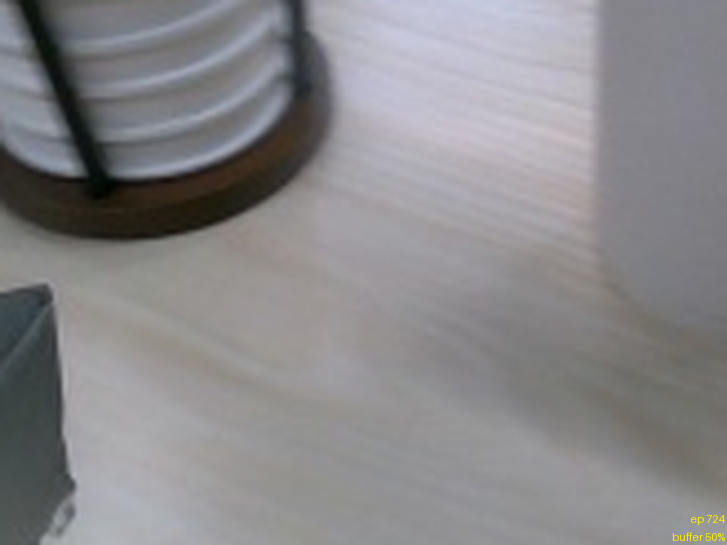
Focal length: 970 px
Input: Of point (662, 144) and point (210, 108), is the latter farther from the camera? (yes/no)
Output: Yes.
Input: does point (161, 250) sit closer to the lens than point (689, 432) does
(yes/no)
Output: No.
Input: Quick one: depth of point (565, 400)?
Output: 0.208 meters.
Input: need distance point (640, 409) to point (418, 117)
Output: 0.114 meters.
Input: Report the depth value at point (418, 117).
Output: 0.281 meters.
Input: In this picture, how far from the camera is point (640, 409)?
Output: 0.206 meters.
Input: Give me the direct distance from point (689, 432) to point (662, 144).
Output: 0.061 meters.
